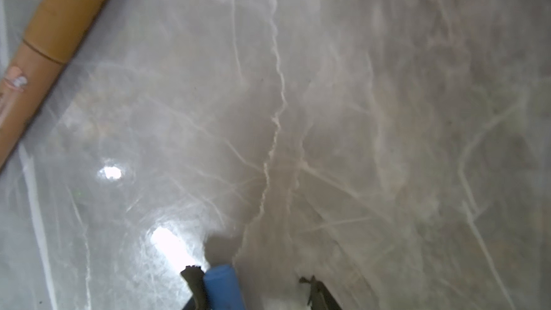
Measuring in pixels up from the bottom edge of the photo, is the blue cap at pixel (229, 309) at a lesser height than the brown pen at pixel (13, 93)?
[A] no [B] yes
B
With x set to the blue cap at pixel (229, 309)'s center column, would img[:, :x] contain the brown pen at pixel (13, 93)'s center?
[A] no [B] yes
B
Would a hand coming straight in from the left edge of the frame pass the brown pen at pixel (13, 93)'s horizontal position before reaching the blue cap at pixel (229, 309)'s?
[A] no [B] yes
B
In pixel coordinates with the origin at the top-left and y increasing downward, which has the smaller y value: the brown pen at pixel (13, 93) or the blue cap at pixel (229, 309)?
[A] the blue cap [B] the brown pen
B
